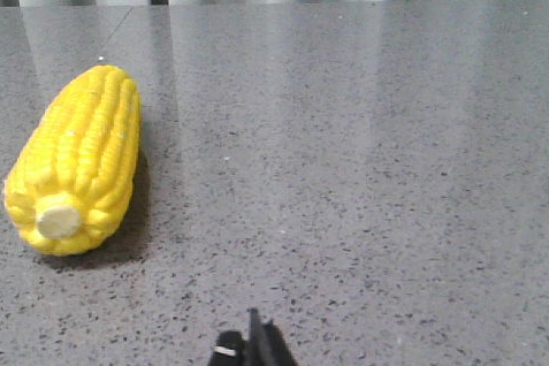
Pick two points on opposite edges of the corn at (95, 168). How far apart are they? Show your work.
Real size ~ 4.9 cm
Edges: (33, 133), (132, 189)
Size in pixels = sqrt((132 - 33)**2 + (189 - 133)**2) = 114 px
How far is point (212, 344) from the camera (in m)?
0.20
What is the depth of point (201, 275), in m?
0.23
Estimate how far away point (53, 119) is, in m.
0.26
